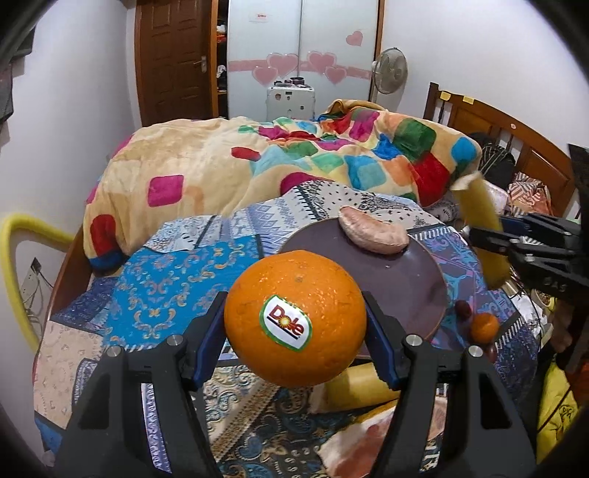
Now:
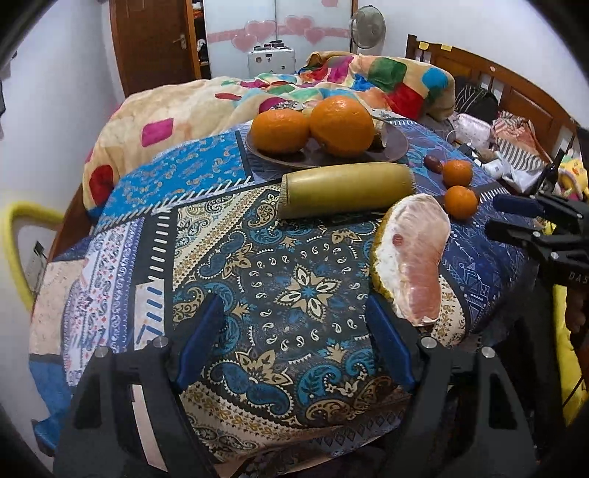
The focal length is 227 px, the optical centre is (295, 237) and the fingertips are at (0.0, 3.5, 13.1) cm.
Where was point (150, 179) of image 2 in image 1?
[159, 297]
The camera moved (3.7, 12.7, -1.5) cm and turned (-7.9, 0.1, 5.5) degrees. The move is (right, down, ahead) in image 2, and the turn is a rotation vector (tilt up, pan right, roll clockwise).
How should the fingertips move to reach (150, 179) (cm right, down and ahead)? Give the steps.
Match in image 1: (159, 297)
Lens distortion: too large to triangulate
Depth by eye ≈ 24.2 cm
Right of the camera ≈ -18.6 cm
Down from the camera ≈ -7.5 cm
From the fingertips = (right, down, depth) - fingertips = (-18.6, -7.5, 24.2) - (0.0, 3.5, 13.1) = (-18.6, -11.0, 11.1) cm
Between the fingers? no
